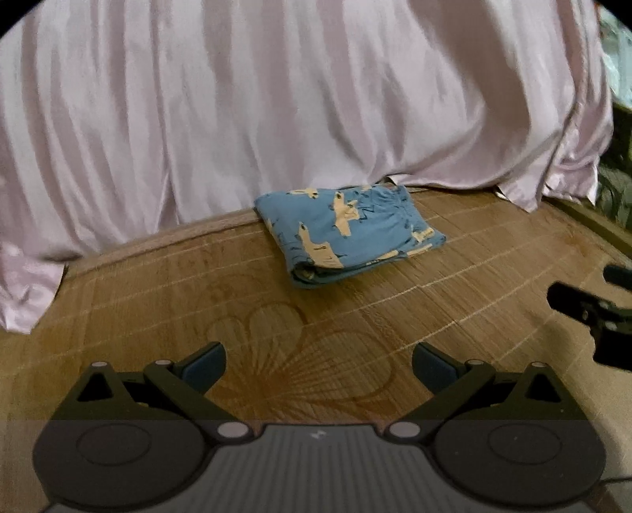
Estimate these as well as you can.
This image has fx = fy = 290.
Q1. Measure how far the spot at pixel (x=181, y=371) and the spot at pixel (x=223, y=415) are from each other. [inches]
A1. 1.5in.

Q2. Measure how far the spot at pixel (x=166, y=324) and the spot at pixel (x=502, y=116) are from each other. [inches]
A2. 23.5in.

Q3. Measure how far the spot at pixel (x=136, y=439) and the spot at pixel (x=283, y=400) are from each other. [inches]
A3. 7.2in.

